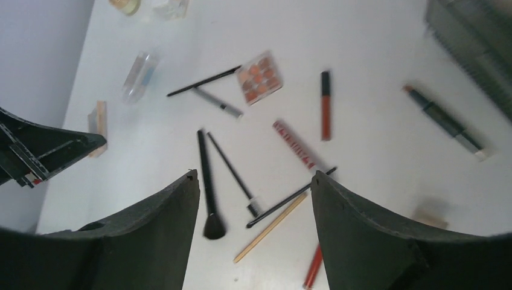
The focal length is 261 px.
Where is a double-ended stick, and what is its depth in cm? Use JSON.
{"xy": [448, 120], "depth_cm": 30.4}
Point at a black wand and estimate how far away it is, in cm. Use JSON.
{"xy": [291, 199], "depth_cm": 38.0}
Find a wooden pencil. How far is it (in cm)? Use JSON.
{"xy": [270, 227], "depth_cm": 38.3}
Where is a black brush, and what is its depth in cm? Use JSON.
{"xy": [208, 182], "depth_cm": 44.0}
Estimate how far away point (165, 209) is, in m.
0.092
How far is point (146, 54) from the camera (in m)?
0.540
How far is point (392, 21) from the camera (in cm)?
36.3
